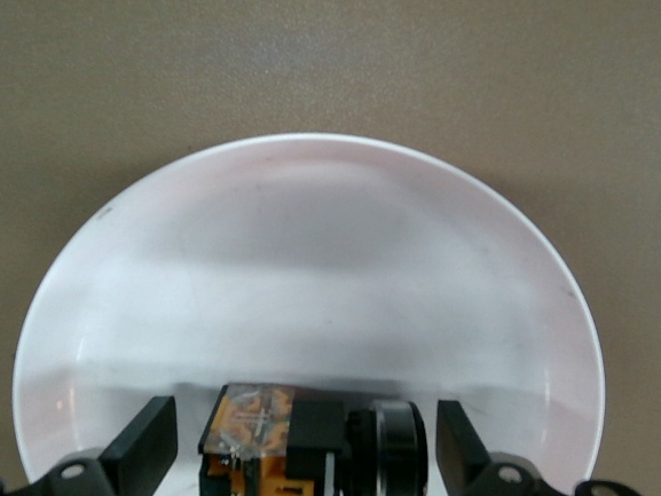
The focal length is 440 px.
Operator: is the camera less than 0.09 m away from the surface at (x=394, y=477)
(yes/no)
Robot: no
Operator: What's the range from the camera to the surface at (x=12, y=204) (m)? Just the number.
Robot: 0.142
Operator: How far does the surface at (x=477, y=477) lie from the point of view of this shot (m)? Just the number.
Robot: 0.107
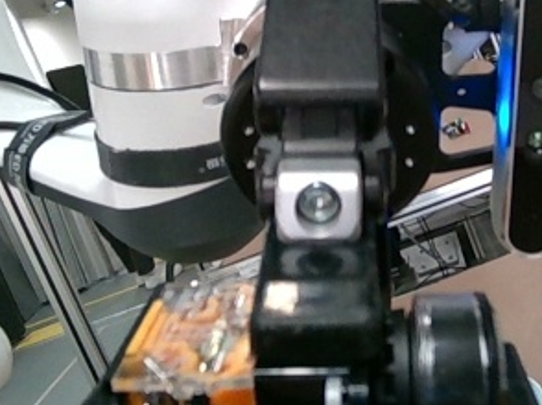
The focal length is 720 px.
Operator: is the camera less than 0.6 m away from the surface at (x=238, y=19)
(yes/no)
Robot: yes
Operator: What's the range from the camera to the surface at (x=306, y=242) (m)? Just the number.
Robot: 0.130
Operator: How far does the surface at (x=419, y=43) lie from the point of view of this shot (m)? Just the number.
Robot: 0.208
